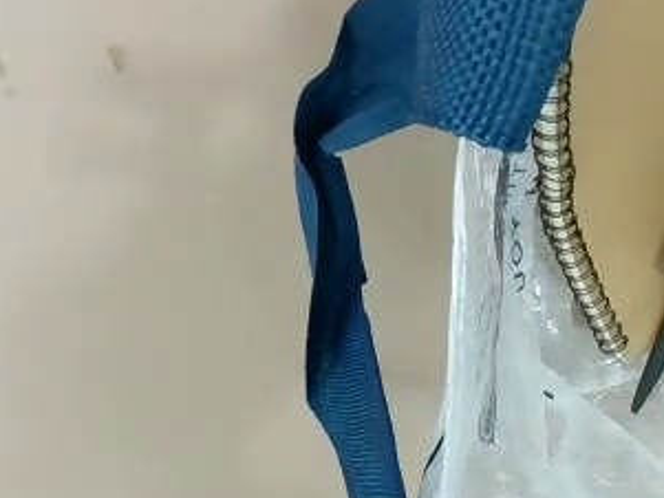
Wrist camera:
Depth estimate for pixel <137, 353>, please. [cm] -> 36.8
how far away is pixel <146, 344> from pixel <9, 291>
[cm] -> 7.3
Could you tell me how far apart pixel <376, 311> and pixel <62, 344> really are? [cm] -> 15.0
What's the range from the camera to pixel <376, 311>? [cm] -> 36.1
What's the 3D distance pixel <270, 382> to pixel <574, 380>? [cm] -> 13.9
More than 60 cm between the camera and pixel <62, 344>? -> no
